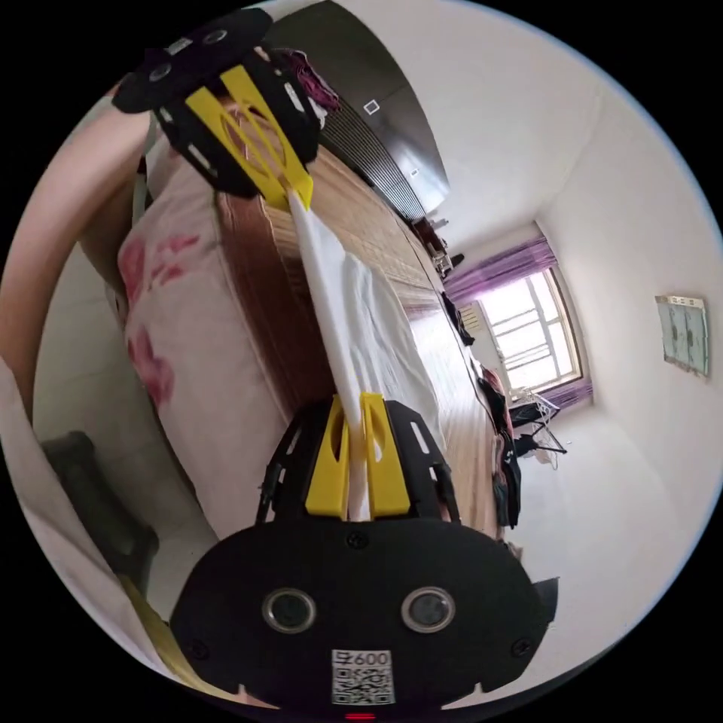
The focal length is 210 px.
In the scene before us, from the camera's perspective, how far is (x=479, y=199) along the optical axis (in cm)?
215.2

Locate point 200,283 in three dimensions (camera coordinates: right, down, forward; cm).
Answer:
(-17.0, -9.6, 18.1)

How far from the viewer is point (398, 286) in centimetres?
64.6

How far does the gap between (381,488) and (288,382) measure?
0.170 metres

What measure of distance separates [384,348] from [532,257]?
17.565 feet

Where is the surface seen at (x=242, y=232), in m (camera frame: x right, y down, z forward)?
(-0.145, -0.176, 0.210)

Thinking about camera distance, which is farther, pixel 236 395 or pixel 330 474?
pixel 236 395

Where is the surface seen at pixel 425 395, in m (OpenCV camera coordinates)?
(0.143, 0.048, 0.434)

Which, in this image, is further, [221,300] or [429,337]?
[429,337]

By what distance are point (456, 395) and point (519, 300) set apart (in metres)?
4.824

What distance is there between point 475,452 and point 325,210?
995 millimetres

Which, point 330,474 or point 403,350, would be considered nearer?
point 330,474

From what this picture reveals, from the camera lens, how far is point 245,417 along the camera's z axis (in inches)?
7.43

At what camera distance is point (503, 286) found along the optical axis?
3.899 m

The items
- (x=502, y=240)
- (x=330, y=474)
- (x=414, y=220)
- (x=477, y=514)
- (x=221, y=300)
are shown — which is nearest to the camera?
(x=330, y=474)

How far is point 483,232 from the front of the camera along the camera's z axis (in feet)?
10.780

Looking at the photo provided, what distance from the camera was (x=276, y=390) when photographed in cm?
20.1

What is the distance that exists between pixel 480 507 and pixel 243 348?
2.969 feet

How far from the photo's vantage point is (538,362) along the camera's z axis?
395.3 centimetres

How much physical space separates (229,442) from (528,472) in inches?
186.43

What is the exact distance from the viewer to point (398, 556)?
0.040m

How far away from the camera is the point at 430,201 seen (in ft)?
6.425

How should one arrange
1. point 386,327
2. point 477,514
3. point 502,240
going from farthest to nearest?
point 502,240 > point 477,514 > point 386,327
